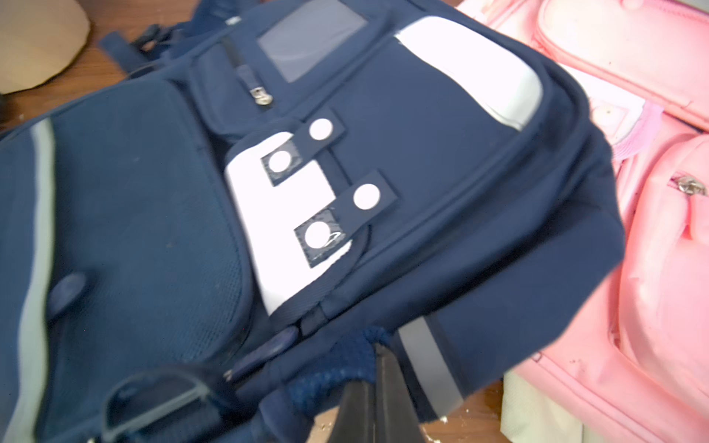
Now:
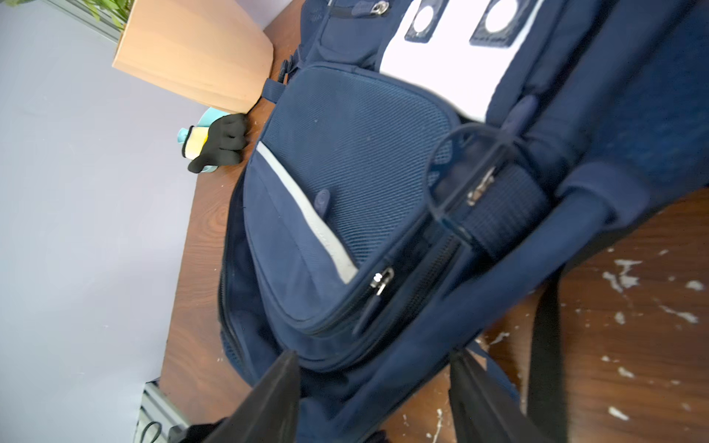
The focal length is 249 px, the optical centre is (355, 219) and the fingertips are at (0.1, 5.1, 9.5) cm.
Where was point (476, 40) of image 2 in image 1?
[297, 235]
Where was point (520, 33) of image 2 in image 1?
[322, 263]
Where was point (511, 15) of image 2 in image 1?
[321, 244]
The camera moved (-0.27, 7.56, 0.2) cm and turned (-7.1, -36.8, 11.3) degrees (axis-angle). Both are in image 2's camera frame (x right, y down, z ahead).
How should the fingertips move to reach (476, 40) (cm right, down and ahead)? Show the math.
In image 1: (297, 235)
Lens distortion: small
Corrected for the turn = (297, 235) rotated by (7.1, 36.8, -11.3) degrees = (465, 198)
Shift in y = 198 - 40 = 158 px
Pixels from centre = 198 - 219 = -21 px
Depth = (focal length * move down - pixels from centre * move ahead) / shift = (249 * 7.56 - (-21) * 0.2) / 158 = (1882.44 - (-4.2)) / 158 = 1886.64 / 158 = 11.9 cm
Right of the camera ~ 5.8 cm
Down from the camera ~ -8.0 cm
Offset = (right, down, depth) - fingertips = (5.8, -8.0, 11.9) - (0.1, 5.1, 9.5) = (5.7, -13.1, 2.4) cm
Between the fingers? no
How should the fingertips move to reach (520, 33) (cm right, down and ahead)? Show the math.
In image 1: (322, 263)
Lens distortion: small, but non-square pixels can throw off triangulation
Depth ~ 11.4 cm
Right of the camera ~ 7.6 cm
Down from the camera ~ -7.9 cm
Offset = (right, down, depth) - fingertips = (7.6, -7.9, 11.4) - (0.1, 5.1, 9.5) = (7.5, -13.0, 1.9) cm
Between the fingers? no
